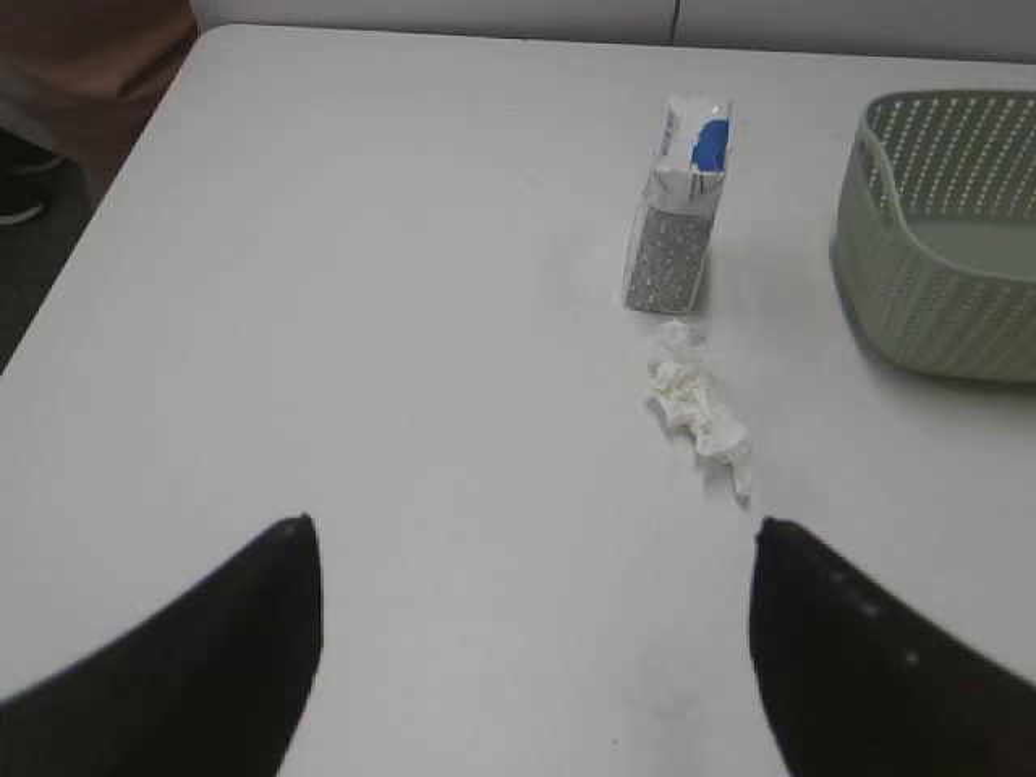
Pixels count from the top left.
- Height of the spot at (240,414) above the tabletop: 0.0 cm.
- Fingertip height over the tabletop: 24.0 cm.
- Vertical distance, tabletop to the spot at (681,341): 3.8 cm.
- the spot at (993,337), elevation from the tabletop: 5.0 cm.
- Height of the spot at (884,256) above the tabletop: 6.8 cm.
